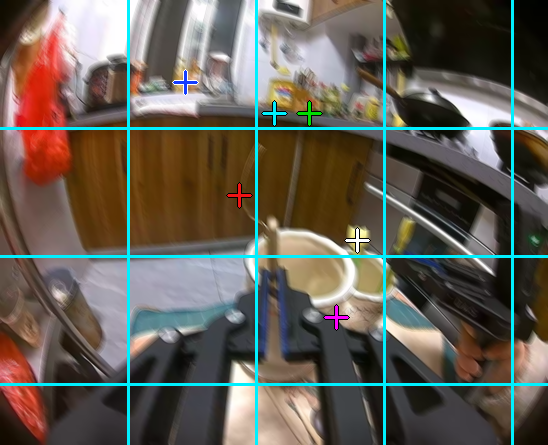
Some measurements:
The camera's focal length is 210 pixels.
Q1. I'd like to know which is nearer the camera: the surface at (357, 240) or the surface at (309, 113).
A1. The surface at (357, 240) is nearer the lens.

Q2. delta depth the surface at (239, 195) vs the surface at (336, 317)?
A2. By about 0.896 m.

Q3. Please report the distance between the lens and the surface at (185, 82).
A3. 1.094 m from the camera.

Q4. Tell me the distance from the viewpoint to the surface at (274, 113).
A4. Looks like 0.866 m.

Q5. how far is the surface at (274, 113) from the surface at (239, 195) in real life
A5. Around 0.435 m.

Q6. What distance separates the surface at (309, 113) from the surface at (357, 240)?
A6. Just about 1.197 m.

